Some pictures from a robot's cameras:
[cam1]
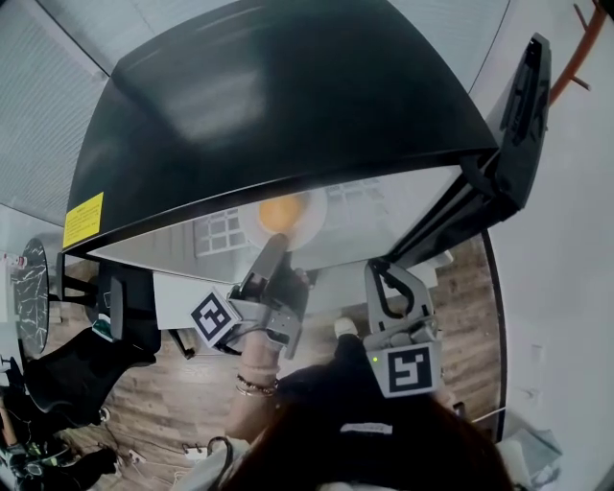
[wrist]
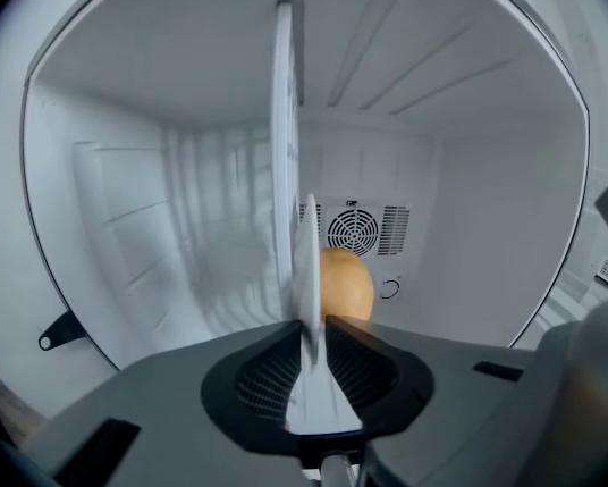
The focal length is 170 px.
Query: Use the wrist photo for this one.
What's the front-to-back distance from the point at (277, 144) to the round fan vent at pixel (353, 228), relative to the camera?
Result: about 182 mm
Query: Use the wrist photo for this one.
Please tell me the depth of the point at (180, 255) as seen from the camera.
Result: about 209 mm
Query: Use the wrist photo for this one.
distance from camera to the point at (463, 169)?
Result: about 158 mm
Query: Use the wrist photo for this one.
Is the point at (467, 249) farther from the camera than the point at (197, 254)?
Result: no
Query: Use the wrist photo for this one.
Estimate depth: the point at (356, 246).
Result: about 259 mm
